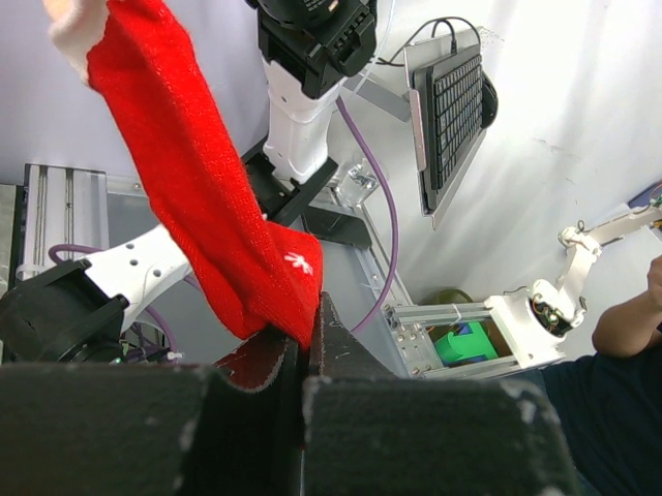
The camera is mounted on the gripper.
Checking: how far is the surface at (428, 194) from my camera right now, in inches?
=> 17.0 in
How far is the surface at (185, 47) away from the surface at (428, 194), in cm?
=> 36.6 cm
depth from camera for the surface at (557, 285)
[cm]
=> 80.6 cm
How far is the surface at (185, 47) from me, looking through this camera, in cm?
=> 9.5 cm
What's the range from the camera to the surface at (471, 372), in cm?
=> 68.7 cm
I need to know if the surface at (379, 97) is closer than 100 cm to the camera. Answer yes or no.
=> yes
